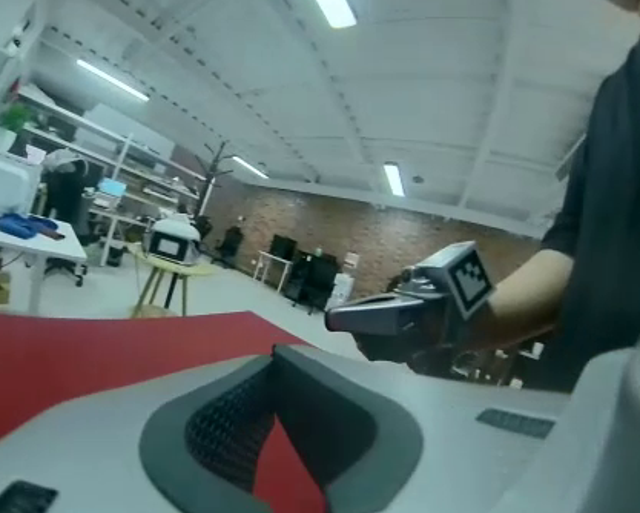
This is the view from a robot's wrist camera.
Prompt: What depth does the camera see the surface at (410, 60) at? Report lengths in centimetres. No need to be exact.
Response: Approximately 170 centimetres.

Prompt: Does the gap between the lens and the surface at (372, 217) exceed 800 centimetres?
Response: Nope

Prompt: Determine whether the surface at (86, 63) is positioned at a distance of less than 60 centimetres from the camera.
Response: Nope

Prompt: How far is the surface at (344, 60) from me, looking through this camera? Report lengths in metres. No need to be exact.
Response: The camera is 1.88 metres from the surface at (344, 60).

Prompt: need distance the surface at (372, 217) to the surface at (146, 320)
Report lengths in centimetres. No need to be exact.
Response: My estimate is 488 centimetres.

